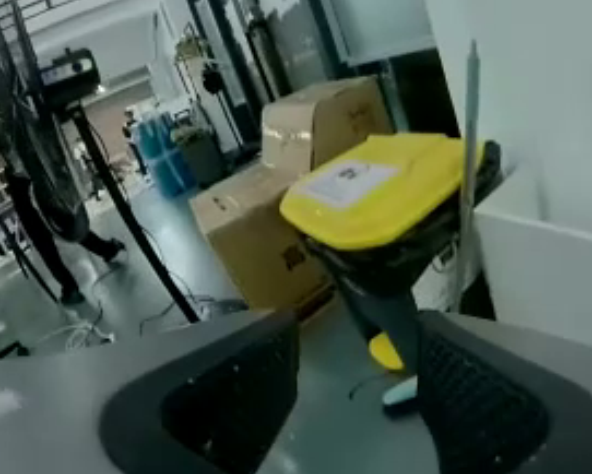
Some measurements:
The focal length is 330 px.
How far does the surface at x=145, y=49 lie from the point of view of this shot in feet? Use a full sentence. The distance between the camera and the surface at x=145, y=49 comes out to 14.2 feet.
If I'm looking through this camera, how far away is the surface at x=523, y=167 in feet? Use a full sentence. In this image, the depth of the surface at x=523, y=167 is roughly 1.8 feet.
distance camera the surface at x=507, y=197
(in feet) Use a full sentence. From where the picture was taken, the surface at x=507, y=197 is about 1.7 feet away.
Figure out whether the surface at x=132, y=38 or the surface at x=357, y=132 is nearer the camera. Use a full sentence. In the depth comparison of the surface at x=357, y=132 and the surface at x=132, y=38, the closer one is the surface at x=357, y=132.
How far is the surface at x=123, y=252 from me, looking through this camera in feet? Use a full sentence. The camera is separated from the surface at x=123, y=252 by 9.1 feet.
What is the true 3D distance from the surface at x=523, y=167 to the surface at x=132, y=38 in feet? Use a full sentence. Measured in 3D, the distance from the surface at x=523, y=167 to the surface at x=132, y=38 is 17.7 feet.
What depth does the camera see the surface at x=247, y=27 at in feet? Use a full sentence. The depth of the surface at x=247, y=27 is 6.5 feet.
